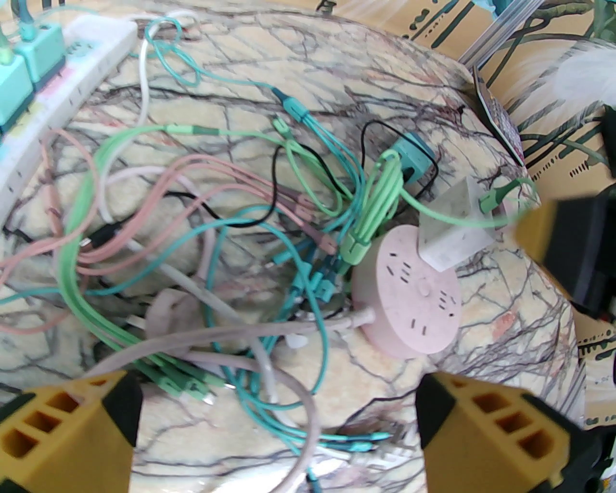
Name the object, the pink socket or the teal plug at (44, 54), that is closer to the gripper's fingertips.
the pink socket

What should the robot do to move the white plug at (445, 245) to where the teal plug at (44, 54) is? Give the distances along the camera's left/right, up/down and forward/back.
28.9 centimetres to the left; 13.7 centimetres up; 6.4 centimetres back

